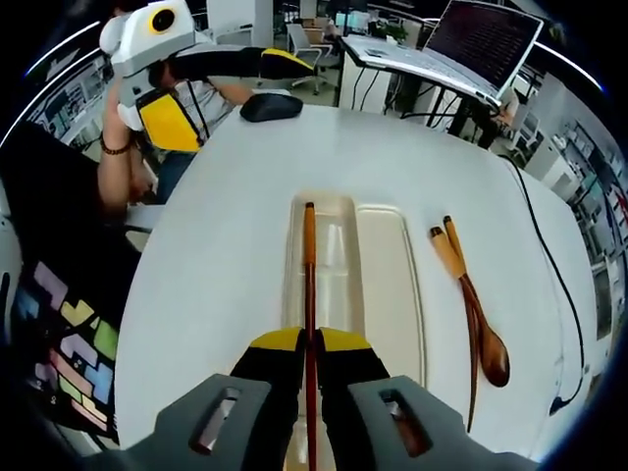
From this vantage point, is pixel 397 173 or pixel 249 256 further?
pixel 397 173

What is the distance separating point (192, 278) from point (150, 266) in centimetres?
5.3

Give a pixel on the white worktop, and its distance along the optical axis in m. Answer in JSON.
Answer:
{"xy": [227, 206], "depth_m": 0.186}

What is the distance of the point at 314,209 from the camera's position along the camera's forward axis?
0.610 feet

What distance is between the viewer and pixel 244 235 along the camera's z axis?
0.171 meters

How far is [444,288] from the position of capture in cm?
15.1

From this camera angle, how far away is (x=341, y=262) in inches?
6.32

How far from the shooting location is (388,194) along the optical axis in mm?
202

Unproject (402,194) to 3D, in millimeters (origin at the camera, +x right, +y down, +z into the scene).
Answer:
(98, -43, 203)

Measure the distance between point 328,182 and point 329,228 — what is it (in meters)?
0.057

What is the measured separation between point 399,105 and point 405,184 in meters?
2.229

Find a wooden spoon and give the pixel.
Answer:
(481, 330)

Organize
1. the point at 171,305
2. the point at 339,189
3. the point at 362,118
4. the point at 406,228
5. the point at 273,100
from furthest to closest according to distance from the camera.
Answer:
the point at 362,118 > the point at 273,100 > the point at 339,189 > the point at 406,228 > the point at 171,305

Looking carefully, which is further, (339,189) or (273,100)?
(273,100)

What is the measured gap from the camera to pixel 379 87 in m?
1.231

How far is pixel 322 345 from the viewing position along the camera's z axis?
8.3 cm

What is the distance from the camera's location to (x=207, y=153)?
0.758 ft

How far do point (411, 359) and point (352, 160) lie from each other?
21.1 cm

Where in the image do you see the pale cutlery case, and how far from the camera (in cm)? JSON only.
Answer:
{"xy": [387, 264], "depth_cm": 16.2}

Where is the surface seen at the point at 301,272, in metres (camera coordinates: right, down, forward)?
(-0.007, 0.028, 0.156)
